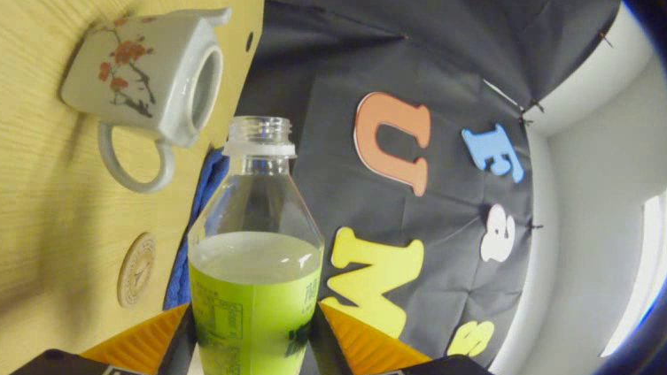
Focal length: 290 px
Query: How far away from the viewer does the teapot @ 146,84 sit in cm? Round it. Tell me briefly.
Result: About 8 centimetres from the camera.
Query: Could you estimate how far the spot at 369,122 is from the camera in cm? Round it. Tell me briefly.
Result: Looks like 85 centimetres.
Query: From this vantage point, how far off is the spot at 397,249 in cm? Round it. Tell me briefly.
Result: Approximately 81 centimetres.
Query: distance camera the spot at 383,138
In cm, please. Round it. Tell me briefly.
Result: 87 centimetres, roughly.
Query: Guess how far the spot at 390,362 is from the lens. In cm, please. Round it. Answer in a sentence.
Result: I'd say 9 centimetres.
